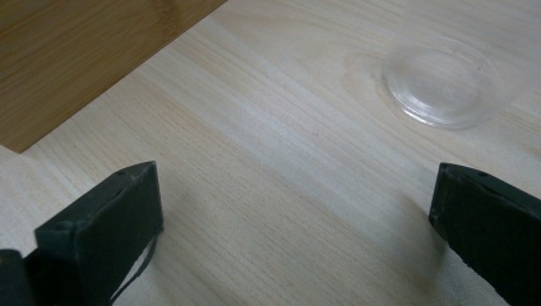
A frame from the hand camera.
Out of the spot at (x=516, y=28) and the spot at (x=158, y=41), the one further from the camera is the spot at (x=158, y=41).
From the camera's viewpoint, the farther of the spot at (x=305, y=43) and the spot at (x=253, y=130) is the spot at (x=305, y=43).
In camera coordinates, the spot at (x=135, y=265) has a depth of 8.9 centimetres.
From the viewpoint of this photo, the spot at (x=479, y=147) is 10.9 centimetres away.
Measured in 3D, the distance from the spot at (x=351, y=152) to the spot at (x=253, y=130) is 4.0 centimetres.
The spot at (x=158, y=41) lies at a distance from the spot at (x=479, y=147) of about 14.6 centimetres.
